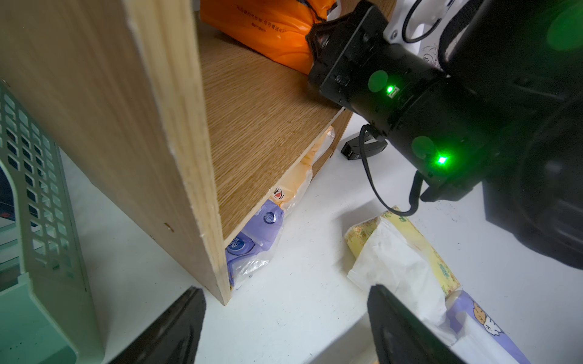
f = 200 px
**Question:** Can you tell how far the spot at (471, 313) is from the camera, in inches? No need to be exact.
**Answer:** Roughly 9 inches.

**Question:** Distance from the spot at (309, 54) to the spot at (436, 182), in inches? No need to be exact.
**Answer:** Roughly 7 inches.

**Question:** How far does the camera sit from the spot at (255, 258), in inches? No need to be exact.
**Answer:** Roughly 9 inches.

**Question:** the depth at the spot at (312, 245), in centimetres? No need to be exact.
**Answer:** Roughly 32 centimetres.

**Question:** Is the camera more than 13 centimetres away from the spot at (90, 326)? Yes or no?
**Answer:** Yes.

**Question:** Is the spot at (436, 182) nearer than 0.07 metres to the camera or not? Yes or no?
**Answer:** No.

